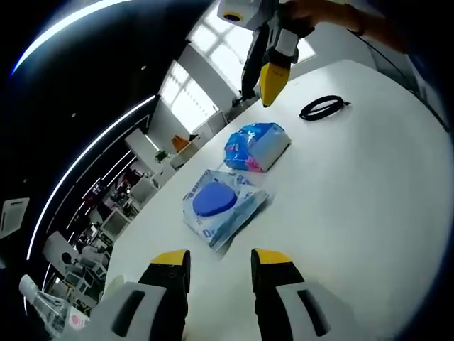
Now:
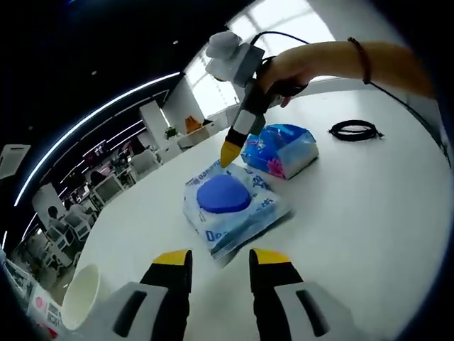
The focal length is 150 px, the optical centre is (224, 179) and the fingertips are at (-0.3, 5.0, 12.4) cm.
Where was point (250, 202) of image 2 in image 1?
[236, 199]
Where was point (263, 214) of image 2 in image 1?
[245, 205]
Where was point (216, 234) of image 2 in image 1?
[212, 231]
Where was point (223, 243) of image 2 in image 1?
[218, 236]
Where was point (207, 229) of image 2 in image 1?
[204, 229]
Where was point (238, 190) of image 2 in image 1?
[226, 192]
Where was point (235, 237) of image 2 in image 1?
[227, 229]
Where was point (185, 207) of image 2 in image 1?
[185, 218]
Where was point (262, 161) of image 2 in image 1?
[241, 161]
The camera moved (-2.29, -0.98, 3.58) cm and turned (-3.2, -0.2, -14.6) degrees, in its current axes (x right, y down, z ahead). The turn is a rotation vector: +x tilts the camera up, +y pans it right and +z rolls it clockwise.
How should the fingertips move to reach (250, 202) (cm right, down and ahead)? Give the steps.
Same point in image 1: (236, 199)
Lens distortion: small
With the camera's turn undone = (236, 199) rotated by (3.2, 0.2, 14.6) degrees = (232, 193)
Parallax in x = 232 − 250 = -18 px
Pixels from centre = 232 − 224 = 8 px
Depth = (focal length × move right − pixels from centre × move ahead) ÷ parallax = (150 × (-2.29) − 8 × 3.58) ÷ (-18) = (-343.5 − 28.64) ÷ (-18) = -372.14 ÷ (-18) = 20.7 cm
Right of the camera = (x − centre x) × depth ÷ focal length = (250 − 224) × 20.7 ÷ 150 = 3.6 cm
Down from the camera = (y − centre y) × depth ÷ focal length = (202 − 179) × 20.7 ÷ 150 = 3.2 cm
From the fingertips = (right, down, depth) − fingertips = (3.6, 3.2, 20.7) − (-0.3, 5.0, 12.4) = (3.9, -1.8, 8.3) cm
Between the fingers? no
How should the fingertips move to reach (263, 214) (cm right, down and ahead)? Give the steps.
Same point in image 1: (245, 205)
Lens distortion: small
With the camera's turn undone = (245, 205) rotated by (3.2, 0.2, 14.6) degrees = (239, 201)
Parallax in x = 239 − 263 = -24 px
Pixels from centre = 239 − 224 = 15 px
Depth = (focal length × move right − pixels from centre × move ahead) ÷ parallax = (150 × (-2.29) − 15 × 3.58) ÷ (-24) = (-343.5 − 53.7) ÷ (-24) = -397.2 ÷ (-24) = 16.6 cm
Right of the camera ≈ 4.5 cm
Down from the camera ≈ 3.9 cm
From the fingertips = (right, down, depth) − fingertips = (4.5, 3.9, 16.6) − (-0.3, 5.0, 12.4) = (4.8, -1.1, 4.2) cm
Between the fingers? no
